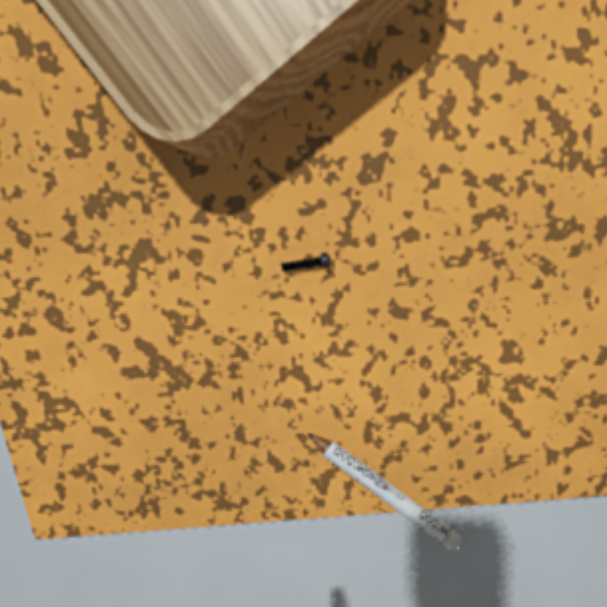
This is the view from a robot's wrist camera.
camera-to-spot at x=576, y=144 distance: 21 cm
point-to-point distance the bolt near x=306, y=262–the pen near x=388, y=492: 11 cm
farther from lens, the spot at x=152, y=604 or the bolt near x=306, y=262: the spot at x=152, y=604
the pen near x=388, y=492 depth estimate: 23 cm
point-to-point distance the spot at x=576, y=144–the spot at x=168, y=470: 23 cm
